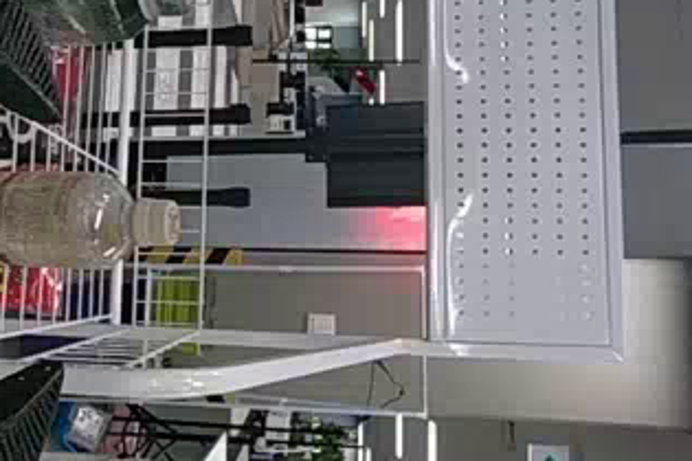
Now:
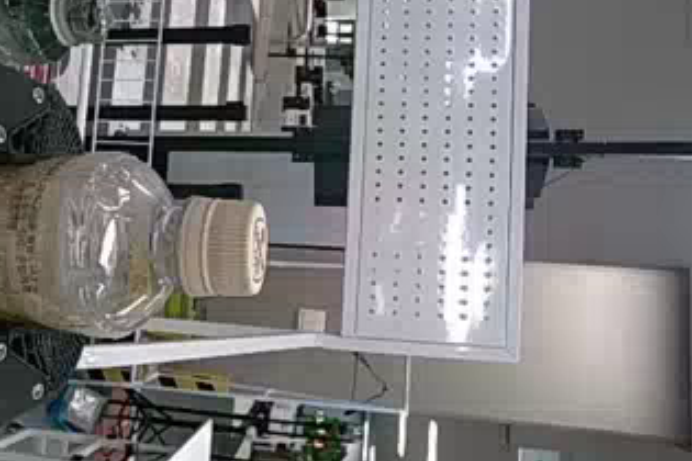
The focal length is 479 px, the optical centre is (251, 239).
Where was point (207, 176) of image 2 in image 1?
[211, 180]
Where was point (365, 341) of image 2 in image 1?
[458, 345]
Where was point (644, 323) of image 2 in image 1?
[654, 315]
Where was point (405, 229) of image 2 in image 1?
[492, 230]
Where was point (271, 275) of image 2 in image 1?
[279, 280]
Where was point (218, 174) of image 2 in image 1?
[223, 178]
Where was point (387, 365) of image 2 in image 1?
[405, 368]
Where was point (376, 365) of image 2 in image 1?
[394, 369]
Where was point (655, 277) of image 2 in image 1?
[663, 268]
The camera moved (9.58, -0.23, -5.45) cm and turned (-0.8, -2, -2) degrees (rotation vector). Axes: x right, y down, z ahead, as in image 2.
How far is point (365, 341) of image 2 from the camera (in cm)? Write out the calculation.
In image 1: (458, 345)
Lens distortion: small
Without the rotation = (458, 345) rotated by (0.8, 2, 2) degrees = (474, 347)
Shift in x = 474 - 365 = 109 px
Pixels from centre = 474 - 251 = 223 px
Depth = (focal length * move right - pixels from centre * move ahead) / shift = (479 * 9.58 - 223 * (-5.45)) / 109 = (4588.82 - (-1215.35)) / 109 = 5804.17 / 109 = 53.2 cm
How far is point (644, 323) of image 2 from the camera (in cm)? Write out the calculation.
In image 1: (654, 315)
Lens distortion: small
Without the rotation = (654, 315) rotated by (0.8, 2, 2) degrees = (680, 325)
Shift in x = 680 - 644 = 36 px
Pixels from centre = 680 - 251 = 429 px
Depth = (focal length * move right - pixels from centre * move ahead) / shift = (479 * 9.58 - 429 * (-5.45)) / 36 = (4588.82 - (-2338.05)) / 36 = 6926.87 / 36 = 192.4 cm
